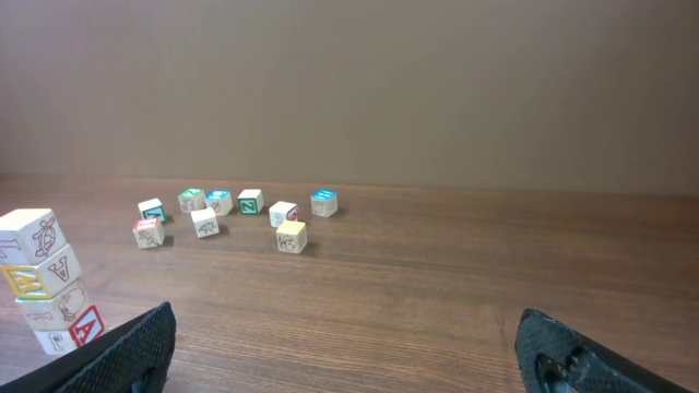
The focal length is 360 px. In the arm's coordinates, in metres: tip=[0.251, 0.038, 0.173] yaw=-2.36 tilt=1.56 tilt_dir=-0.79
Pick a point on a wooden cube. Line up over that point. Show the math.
Wooden cube: at (33, 239)
Going straight down, the gripper lands: below the picture
Gap right in the picture ≈ -0.224 m
Gap up in the picture ≈ 0.138 m
Picture right, in the arm's axes = (cos(yaw), sin(yaw)) = (cos(-2.36), sin(-2.36)) = (-0.710, -0.704)
Picture up, in the arm's axes = (-sin(yaw), cos(yaw)) = (0.704, -0.710)
Move = gap right × picture right + gap up × picture up = -0.224 × (-0.710, -0.704) + 0.138 × (0.704, -0.710) = (0.256, 0.060) m
Target = tip + move = (0.251, 0.038) + (0.256, 0.060) = (0.507, 0.098) m
Distance to move = √(0.256² + 0.060²) = 0.263 m
Already lined up (within 0.02 m)? 0.263 ≥ 0.02, so no
